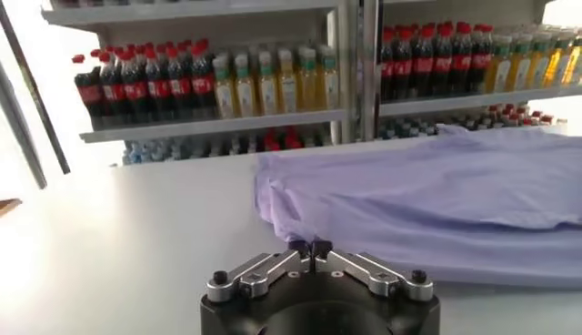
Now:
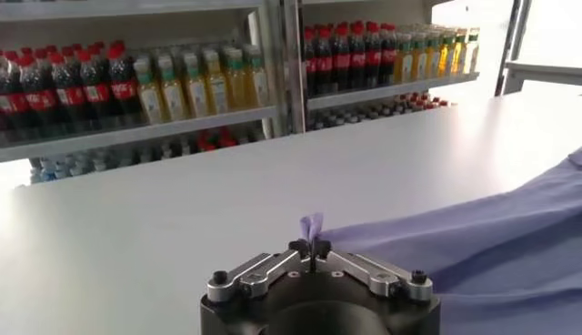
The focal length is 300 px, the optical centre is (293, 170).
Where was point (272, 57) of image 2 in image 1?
[347, 59]
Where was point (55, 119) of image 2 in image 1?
[144, 108]
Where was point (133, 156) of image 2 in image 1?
[205, 147]
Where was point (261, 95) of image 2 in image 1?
[331, 97]
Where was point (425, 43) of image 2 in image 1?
[530, 47]
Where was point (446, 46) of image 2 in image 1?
[558, 51]
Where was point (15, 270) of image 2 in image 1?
[78, 244]
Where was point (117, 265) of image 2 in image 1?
[157, 256]
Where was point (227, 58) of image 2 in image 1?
[301, 58]
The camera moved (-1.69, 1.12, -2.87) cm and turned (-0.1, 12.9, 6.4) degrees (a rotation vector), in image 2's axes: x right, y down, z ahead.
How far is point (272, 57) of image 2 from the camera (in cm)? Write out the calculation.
Match in image 1: (347, 59)
Lens distortion: small
With the camera's turn undone = (347, 59) rotated by (0.1, -12.9, -6.4) degrees = (266, 58)
Parallax in x = 266 - 272 = -6 px, too small to triangulate
Estimated depth: about 102.1 cm
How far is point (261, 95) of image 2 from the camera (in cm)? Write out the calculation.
Match in image 1: (331, 97)
Lens distortion: small
With the camera's turn undone = (331, 97) rotated by (0.1, -12.9, -6.4) degrees = (255, 96)
Parallax in x = 255 - 261 = -6 px, too small to triangulate
Estimated depth: about 106.3 cm
